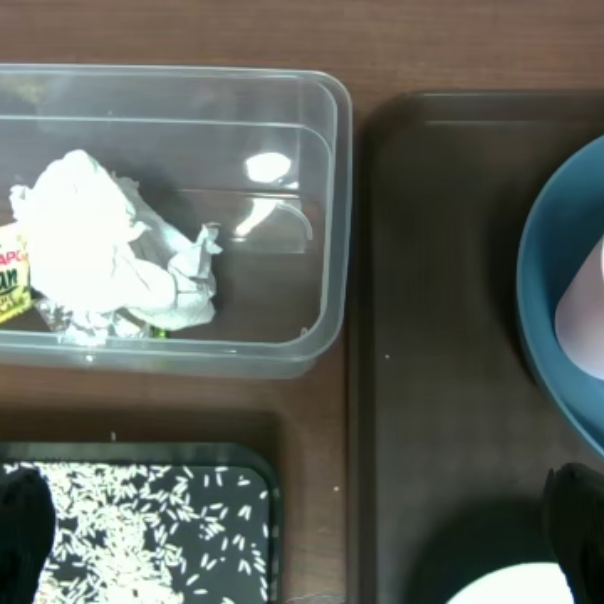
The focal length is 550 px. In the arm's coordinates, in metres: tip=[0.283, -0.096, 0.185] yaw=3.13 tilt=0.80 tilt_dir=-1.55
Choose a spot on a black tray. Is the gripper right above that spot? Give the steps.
Black tray: pixel (460, 438)
Spot straight below the gripper: (302, 495)
Gap right in the picture ≈ 0.082 m
Gap up in the picture ≈ 0.029 m
Picture right, in the arm's axes = (cos(yaw), sin(yaw)) = (cos(3.13), sin(3.13)) = (-1.000, 0.012)
Picture up, in the arm's axes = (-sin(yaw), cos(yaw)) = (-0.012, -1.000)
Move = gap right * picture right + gap up * picture up = 0.082 * (-1.000, 0.012) + 0.029 * (-0.012, -1.000) = (-0.082, -0.028) m
Target = tip + move = (0.283, -0.096) + (-0.082, -0.028) = (0.201, -0.124) m
Length of the move = sqrt((-0.082)^2 + (-0.028)^2) = 0.087 m
Lined up (within 0.02 m)? 0.087 >= 0.02, so no
